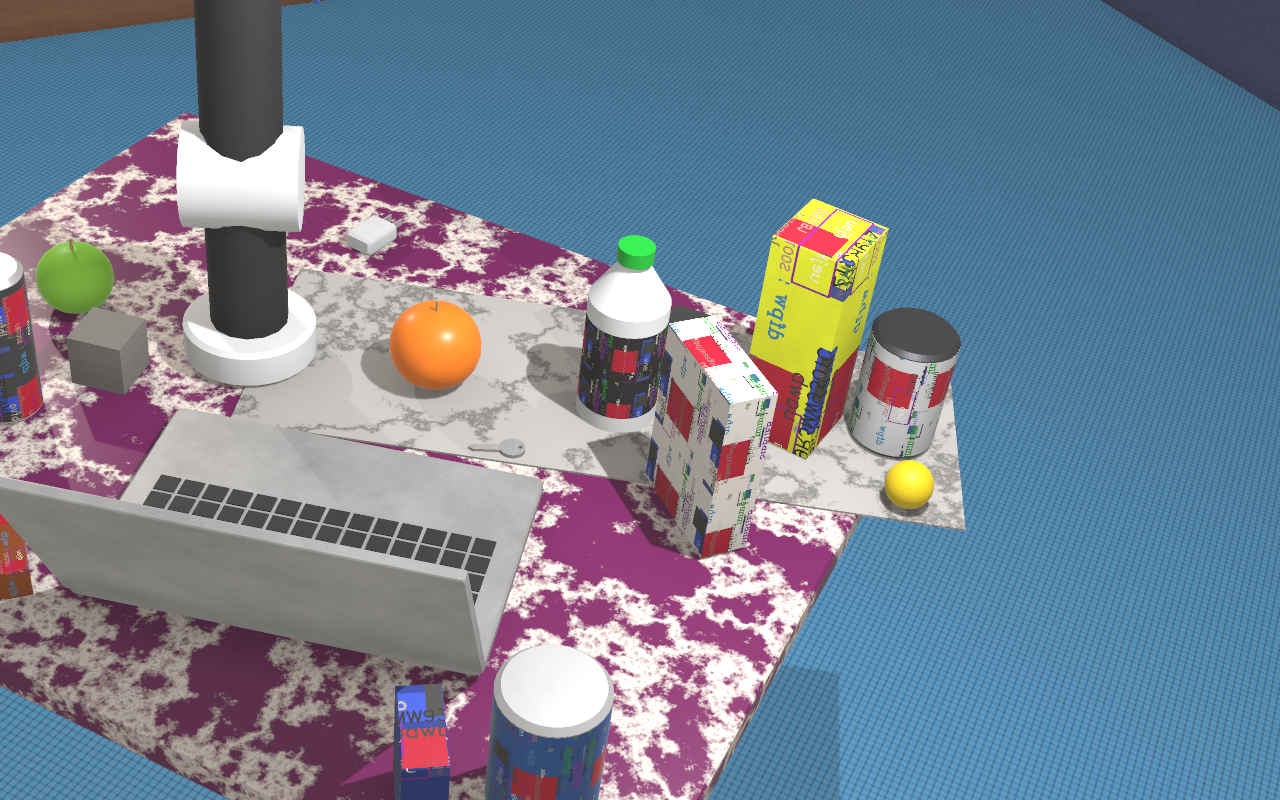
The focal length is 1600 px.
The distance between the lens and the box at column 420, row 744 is 3 feet.
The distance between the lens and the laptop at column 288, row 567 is 3 feet.
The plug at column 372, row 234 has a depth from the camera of 5 feet.
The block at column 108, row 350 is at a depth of 4 feet.
